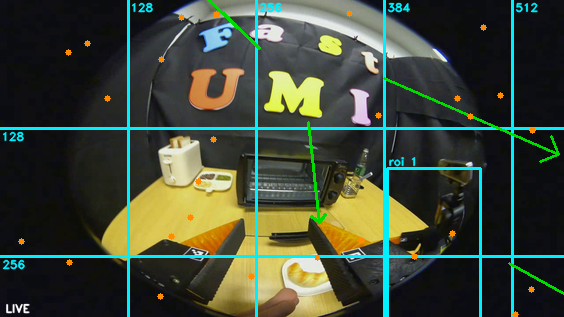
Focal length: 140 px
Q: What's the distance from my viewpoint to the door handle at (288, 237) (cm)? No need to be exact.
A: Approximately 25 centimeters.
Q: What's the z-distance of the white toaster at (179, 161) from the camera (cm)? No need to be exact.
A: Somewhere near 39 centimeters.
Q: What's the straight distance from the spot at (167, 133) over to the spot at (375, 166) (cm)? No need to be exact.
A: Just about 137 centimeters.
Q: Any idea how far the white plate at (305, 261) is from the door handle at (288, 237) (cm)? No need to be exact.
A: ~8 centimeters
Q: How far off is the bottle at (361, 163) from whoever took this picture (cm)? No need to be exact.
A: Its depth is about 60 centimeters.
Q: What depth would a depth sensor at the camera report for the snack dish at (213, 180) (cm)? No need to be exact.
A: Its depth is about 50 centimeters.
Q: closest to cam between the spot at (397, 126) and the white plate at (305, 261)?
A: the white plate at (305, 261)
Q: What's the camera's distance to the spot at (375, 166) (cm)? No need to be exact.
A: The spot at (375, 166) sits about 86 centimeters away.
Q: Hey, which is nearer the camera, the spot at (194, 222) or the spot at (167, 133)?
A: The spot at (194, 222), I think.
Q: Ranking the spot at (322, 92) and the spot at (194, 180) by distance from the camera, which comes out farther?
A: The spot at (322, 92) is farther.
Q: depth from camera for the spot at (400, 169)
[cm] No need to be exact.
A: I'd say 72 centimeters.
